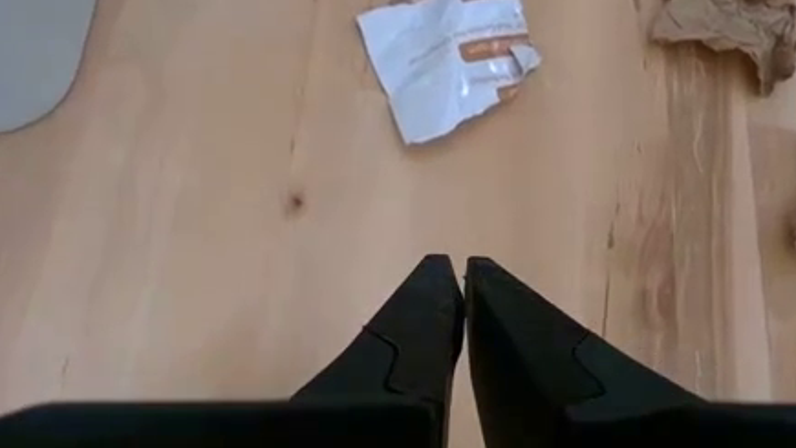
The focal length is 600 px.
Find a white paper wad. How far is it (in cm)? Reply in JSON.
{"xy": [449, 44], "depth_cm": 27.1}
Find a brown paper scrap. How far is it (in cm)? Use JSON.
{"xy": [718, 15], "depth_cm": 30.8}
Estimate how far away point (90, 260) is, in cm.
23.1
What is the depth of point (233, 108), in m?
0.261
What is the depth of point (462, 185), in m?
0.266
